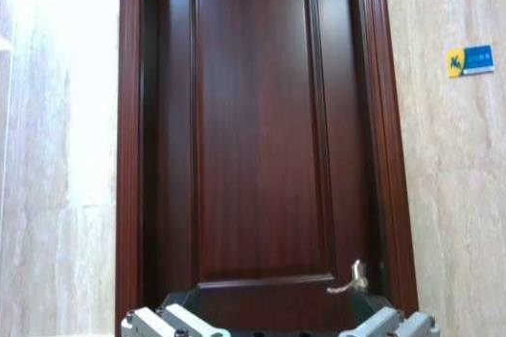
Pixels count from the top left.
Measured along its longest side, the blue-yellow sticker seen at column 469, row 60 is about 128 mm.
